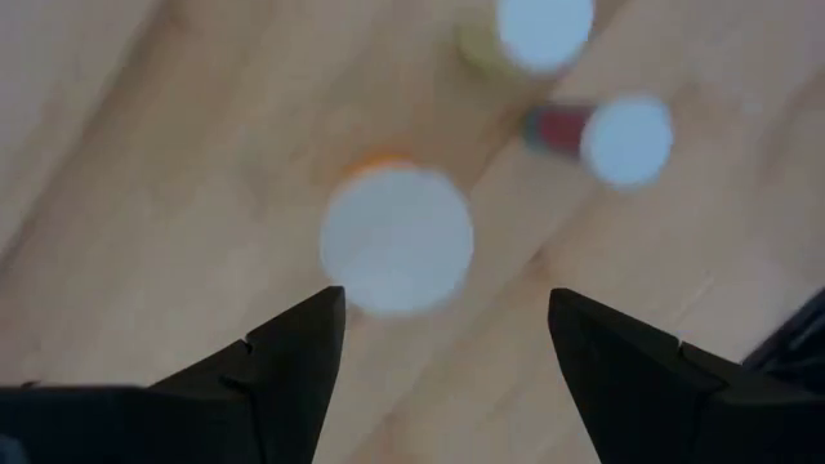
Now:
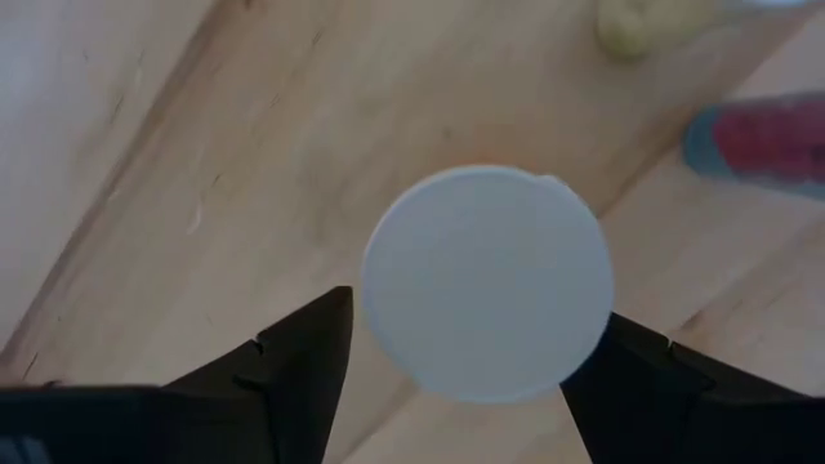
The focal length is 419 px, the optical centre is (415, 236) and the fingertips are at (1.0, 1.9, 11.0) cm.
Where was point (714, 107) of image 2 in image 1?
[542, 105]
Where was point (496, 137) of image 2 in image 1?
[391, 129]
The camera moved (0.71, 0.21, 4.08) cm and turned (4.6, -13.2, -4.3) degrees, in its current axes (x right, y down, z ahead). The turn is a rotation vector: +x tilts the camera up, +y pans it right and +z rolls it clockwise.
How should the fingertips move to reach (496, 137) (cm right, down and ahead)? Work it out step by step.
Match in image 1: (391, 129)
Lens distortion: small
Without the rotation = (391, 129) rotated by (-4.6, 13.2, 4.3) degrees = (495, 165)
Shift in y = 165 − 137 = 28 px
Pixels from centre = 165 − 236 = -71 px
Depth = (focal length × move down − pixels from centre × move ahead) ÷ shift = (419 × 0.21 − (-71) × 4.08) ÷ 28 = (87.99 − (-289.68)) ÷ 28 = 377.67 ÷ 28 = 13.5 cm
Right of the camera = (x − centre x) × depth ÷ focal length = (496 − 415) × 13.5 ÷ 419 = 2.6 cm
Down from the camera = (y − centre y) × depth ÷ focal length = (137 − 236) × 13.5 ÷ 419 = -3.2 cm
From the fingertips = (right, down, depth) − fingertips = (2.6, -3.2, 13.5) − (1.0, 1.9, 11.0) = (1.6, -5.1, 2.5) cm
Would the fingertips close on that exact spot? no
